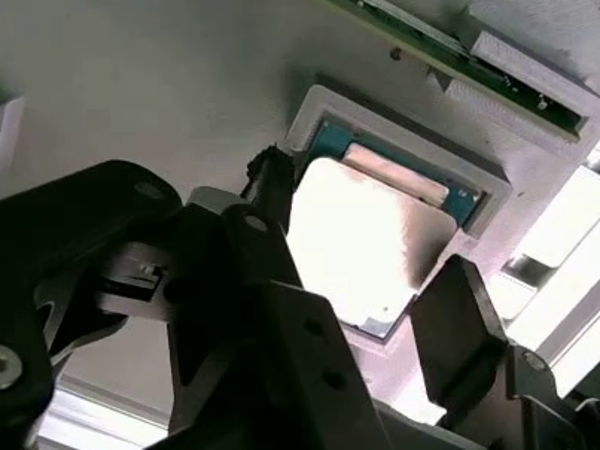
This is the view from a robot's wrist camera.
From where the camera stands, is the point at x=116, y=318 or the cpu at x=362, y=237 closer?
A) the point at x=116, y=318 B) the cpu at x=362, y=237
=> A
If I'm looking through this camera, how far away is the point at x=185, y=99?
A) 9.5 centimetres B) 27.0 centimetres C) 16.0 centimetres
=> C
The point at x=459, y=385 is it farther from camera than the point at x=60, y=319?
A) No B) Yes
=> B
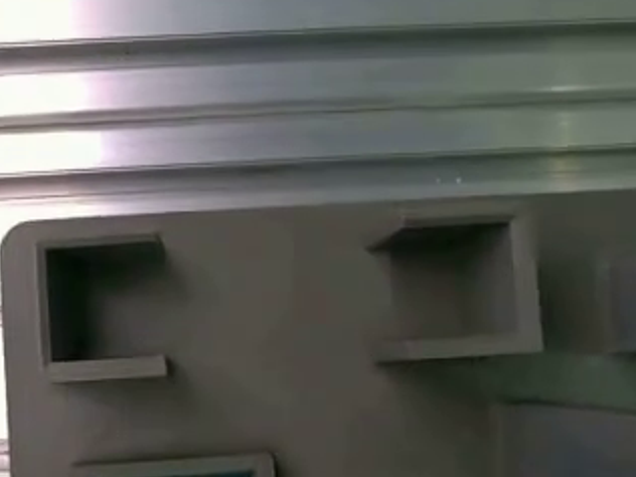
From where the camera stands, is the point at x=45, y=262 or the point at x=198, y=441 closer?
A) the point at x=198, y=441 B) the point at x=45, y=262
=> B
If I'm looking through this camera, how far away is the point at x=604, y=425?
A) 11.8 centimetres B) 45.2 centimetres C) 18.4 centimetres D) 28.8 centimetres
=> C
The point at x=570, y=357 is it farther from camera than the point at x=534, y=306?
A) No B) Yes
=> B
